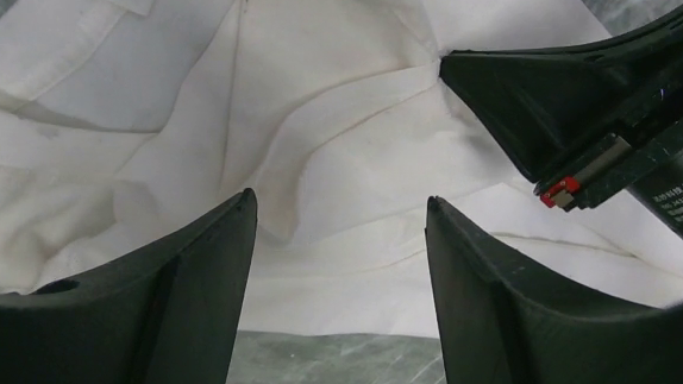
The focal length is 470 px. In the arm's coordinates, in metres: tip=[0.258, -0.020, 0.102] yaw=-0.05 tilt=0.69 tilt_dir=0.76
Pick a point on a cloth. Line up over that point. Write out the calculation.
Cloth: at (263, 57)
Spot straight below the gripper: (254, 120)
Offset right in the image ≈ 0.006 m
Offset up in the image ≈ 0.030 m
Image right, in the arm's axes = (cos(yaw), sin(yaw)) = (cos(-0.05), sin(-0.05)) = (0.999, -0.050)
Image up, in the arm's axes = (-sin(yaw), cos(yaw)) = (0.050, 0.999)
Move = offset right × image right + offset up × image up = 0.006 × (0.999, -0.050) + 0.030 × (0.050, 0.999) = (0.007, 0.030) m
Goal = tip + move = (0.258, -0.020) + (0.007, 0.030) = (0.265, 0.010) m
Distance to move = √(0.007² + 0.030²) = 0.031 m
Lined up already (within 0.02 m)? 0.031 ≥ 0.02, so no
